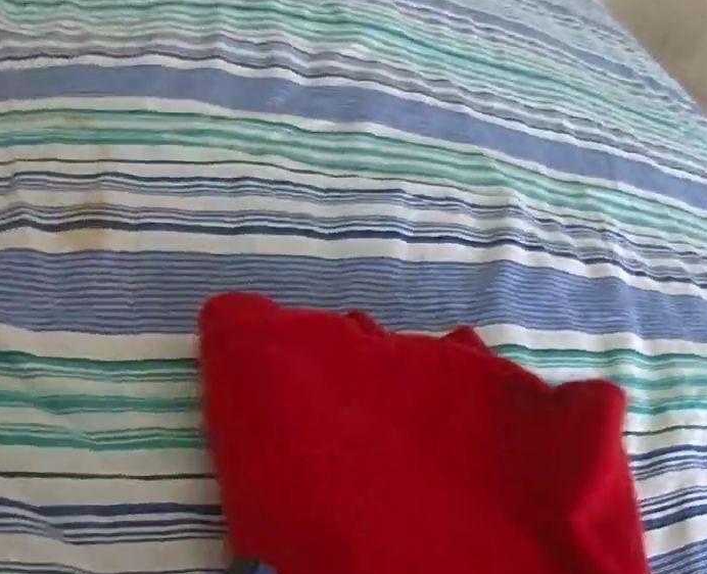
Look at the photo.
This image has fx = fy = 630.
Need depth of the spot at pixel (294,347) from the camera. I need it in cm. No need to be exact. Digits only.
29

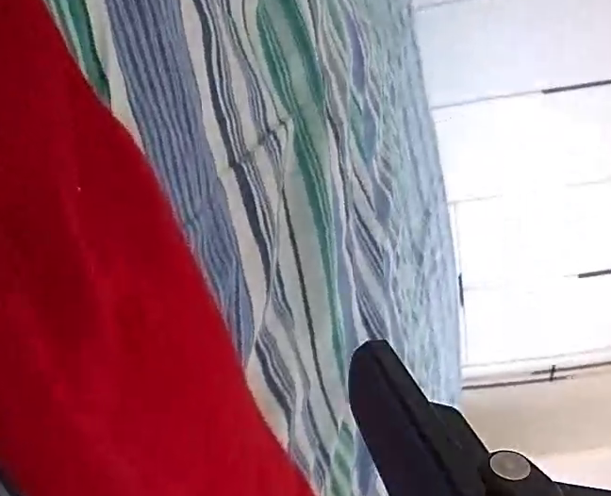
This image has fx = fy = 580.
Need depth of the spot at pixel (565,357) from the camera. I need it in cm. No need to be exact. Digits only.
251

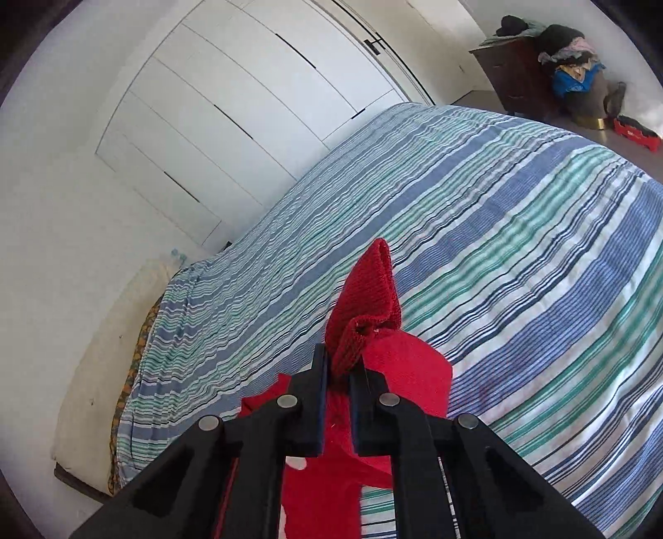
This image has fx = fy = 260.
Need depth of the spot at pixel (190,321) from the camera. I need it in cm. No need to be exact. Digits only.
114

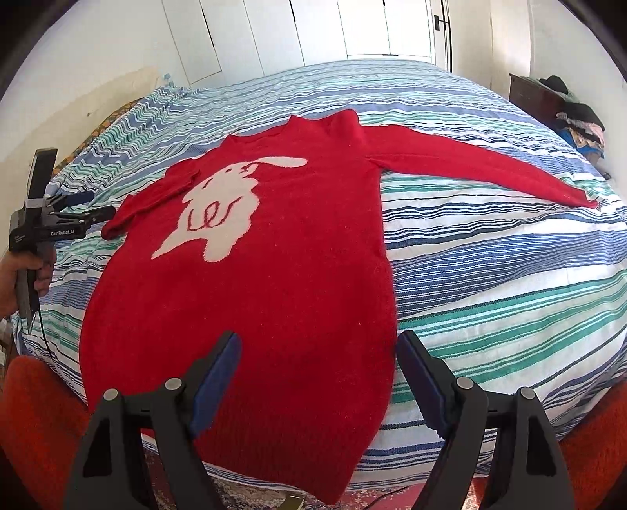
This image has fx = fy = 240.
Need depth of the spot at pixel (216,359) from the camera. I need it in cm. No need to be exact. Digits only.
9

